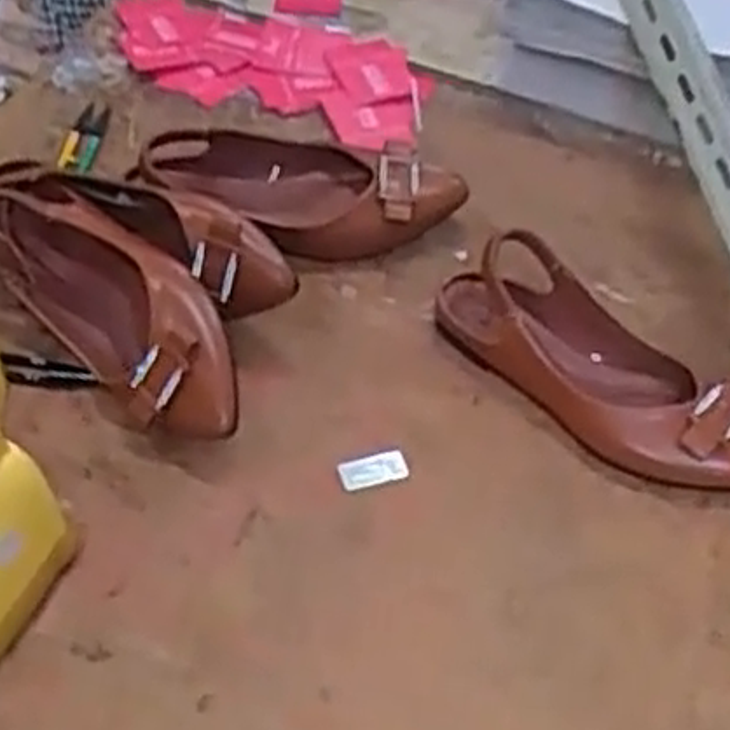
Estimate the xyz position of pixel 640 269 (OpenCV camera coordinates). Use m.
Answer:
(0.191, -0.066, 0.840)

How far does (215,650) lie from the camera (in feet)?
2.08

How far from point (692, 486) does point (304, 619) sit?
0.25 meters

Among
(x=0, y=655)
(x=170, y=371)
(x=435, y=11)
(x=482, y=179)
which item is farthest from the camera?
(x=435, y=11)

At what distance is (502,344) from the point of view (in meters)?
0.78

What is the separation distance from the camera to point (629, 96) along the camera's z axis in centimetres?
91.2

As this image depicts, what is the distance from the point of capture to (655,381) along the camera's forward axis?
767 mm

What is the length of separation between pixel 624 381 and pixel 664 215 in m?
0.15

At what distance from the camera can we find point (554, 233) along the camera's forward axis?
0.86 meters

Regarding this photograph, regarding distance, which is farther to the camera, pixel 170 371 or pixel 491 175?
pixel 491 175

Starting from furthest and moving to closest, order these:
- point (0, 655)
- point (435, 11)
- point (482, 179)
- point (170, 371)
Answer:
point (435, 11), point (482, 179), point (170, 371), point (0, 655)

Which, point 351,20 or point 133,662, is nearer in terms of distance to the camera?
point 133,662

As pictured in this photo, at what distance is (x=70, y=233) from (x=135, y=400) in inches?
5.04

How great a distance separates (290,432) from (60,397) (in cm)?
15.4

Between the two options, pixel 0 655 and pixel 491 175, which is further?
pixel 491 175

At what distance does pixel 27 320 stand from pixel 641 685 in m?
0.45

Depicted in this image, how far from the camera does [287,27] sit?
1.01 meters

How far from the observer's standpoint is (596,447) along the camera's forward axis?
73.7 centimetres

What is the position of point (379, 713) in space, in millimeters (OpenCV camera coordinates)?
(8, 183, 616)

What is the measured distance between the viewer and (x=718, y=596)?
0.67 metres

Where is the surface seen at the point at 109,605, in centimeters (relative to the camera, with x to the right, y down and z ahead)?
(-14.2, 13.3, 64.8)

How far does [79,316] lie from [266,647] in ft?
0.90

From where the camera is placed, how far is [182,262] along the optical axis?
2.457 ft
